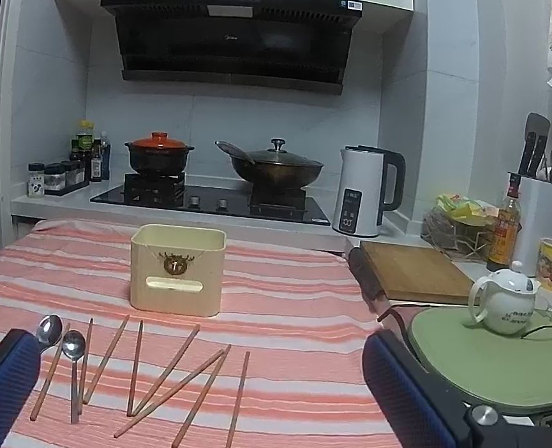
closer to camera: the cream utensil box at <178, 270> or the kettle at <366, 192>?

cream utensil box

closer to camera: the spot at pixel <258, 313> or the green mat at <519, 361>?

green mat at <519, 361>

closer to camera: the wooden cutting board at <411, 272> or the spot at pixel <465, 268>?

wooden cutting board at <411, 272>

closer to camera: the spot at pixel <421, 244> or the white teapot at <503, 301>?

white teapot at <503, 301>

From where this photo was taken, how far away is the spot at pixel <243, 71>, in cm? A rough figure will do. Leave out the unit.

143

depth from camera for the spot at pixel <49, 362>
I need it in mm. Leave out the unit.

452

